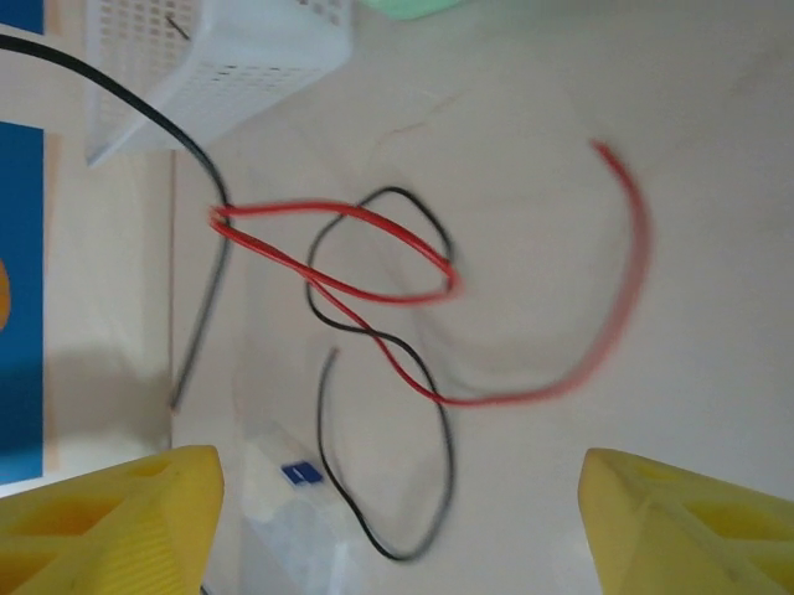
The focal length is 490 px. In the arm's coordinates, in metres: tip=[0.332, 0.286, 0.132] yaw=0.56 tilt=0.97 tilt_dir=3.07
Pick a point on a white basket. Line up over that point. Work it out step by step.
White basket: pixel (249, 52)
Going straight down, the gripper lands at: (655, 403)
Offset right in the image: about -0.165 m
Offset up in the image: about 0.167 m
Image right, in the arm's axes = (cos(yaw), sin(yaw)) = (cos(0.56), sin(0.56)) = (0.847, 0.531)
Image up, in the arm's axes = (-sin(yaw), cos(yaw)) = (-0.531, 0.847)
Move = offset right * image right + offset up * image up = -0.165 * (0.847, 0.531) + 0.167 * (-0.531, 0.847) = (-0.228, 0.054) m
New position = tip + move = (0.332, 0.286) + (-0.228, 0.054) = (0.104, 0.340) m
Length of the move = sqrt((-0.228)^2 + 0.054^2) = 0.234 m
Lined up to begin with (within 0.02 m)? 0.234 >= 0.02, so no
